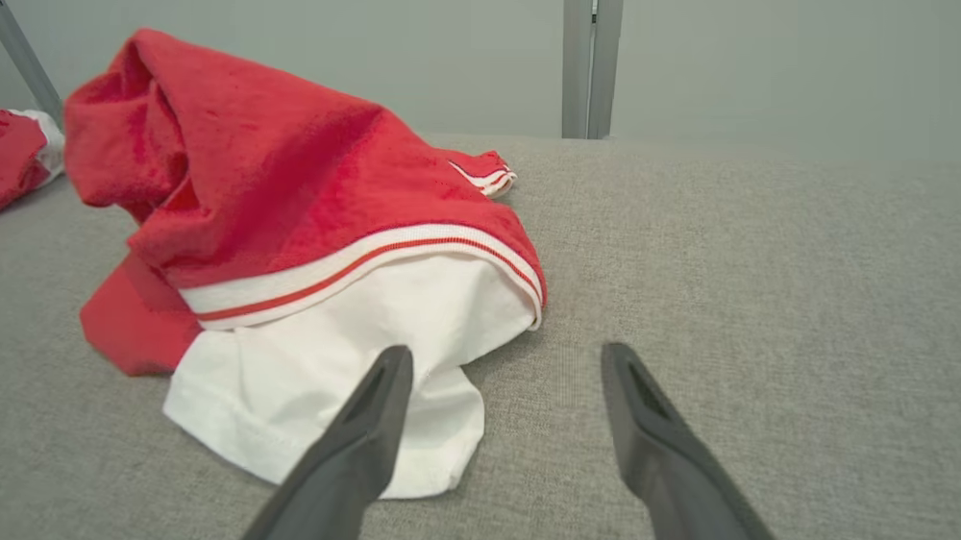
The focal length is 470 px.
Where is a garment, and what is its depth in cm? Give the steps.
Position in the image: (325, 243)
Edges: (219, 453), (344, 94)
Span in pixels = √((344 − 219)² + (453 − 94)²) = 380 px
Physical span ≈ 15.5 cm
Depth = focal length × physical span ÷ span in pixels = 470 × 15.5 ÷ 380 = 19.2 cm
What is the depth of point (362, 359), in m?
0.178
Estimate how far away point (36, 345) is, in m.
0.225
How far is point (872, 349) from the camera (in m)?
0.189
